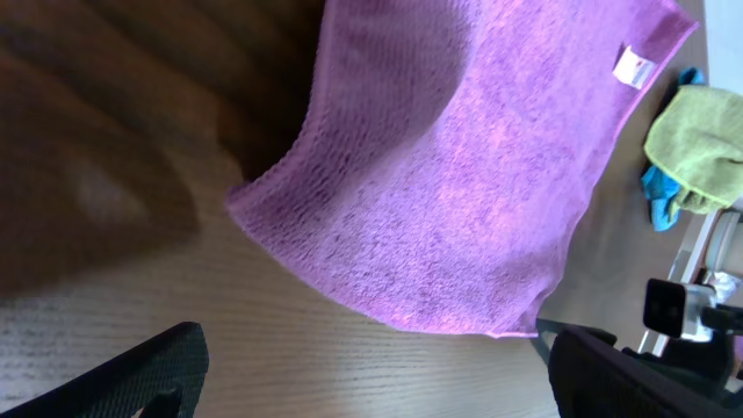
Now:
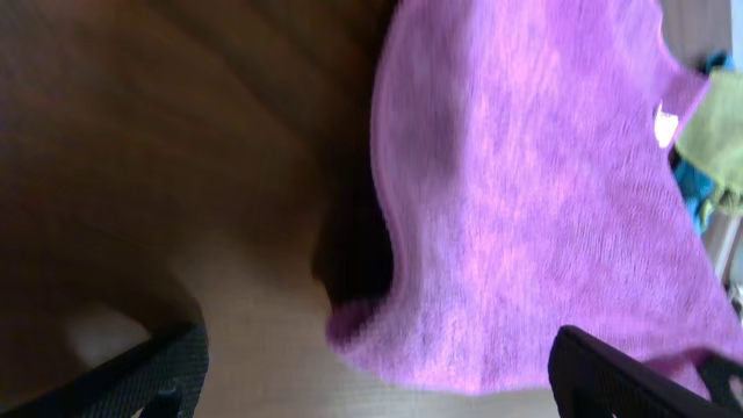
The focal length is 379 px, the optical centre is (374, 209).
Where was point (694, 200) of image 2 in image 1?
[662, 199]
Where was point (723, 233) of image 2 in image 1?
[701, 227]
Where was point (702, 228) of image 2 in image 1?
[670, 221]
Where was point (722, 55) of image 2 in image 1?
[693, 70]
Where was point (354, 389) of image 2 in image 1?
[371, 355]
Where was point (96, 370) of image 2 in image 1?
on the gripper
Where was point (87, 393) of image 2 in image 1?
on the gripper
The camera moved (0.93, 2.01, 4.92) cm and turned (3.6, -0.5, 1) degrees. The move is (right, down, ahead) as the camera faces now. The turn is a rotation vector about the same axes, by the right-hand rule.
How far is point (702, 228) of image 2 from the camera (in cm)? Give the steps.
Same point in image 1: (670, 221)
Lens distortion: small
Without the rotation = (670, 221) rotated by (-3.6, 0.5, -1) degrees = (677, 240)
Disparity in x = 677 - 702 = -25 px
Pixels from centre = 677 - 374 = 303 px
Depth = (focal length * move right - pixels from centre * move ahead) / disparity = (379 * 0.93 - 303 * 4.92) / (-25) = (352.47 - 1490.76) / (-25) = -1138.29 / (-25) = 45.5 cm
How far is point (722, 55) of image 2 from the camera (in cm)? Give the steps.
Same point in image 1: (693, 70)
Lens distortion: small
Without the rotation = (693, 70) rotated by (-3.6, 0.5, -1) degrees = (690, 90)
Disparity in y = 90 - 55 = 35 px
Pixels from centre = 90 - 209 = -119 px
Depth = (focal length * move down - pixels from centre * move ahead) / disparity = (379 * 2.01 - (-119) * 4.92) / 35 = (761.79 - (-585.48)) / 35 = 1347.27 / 35 = 38.5 cm
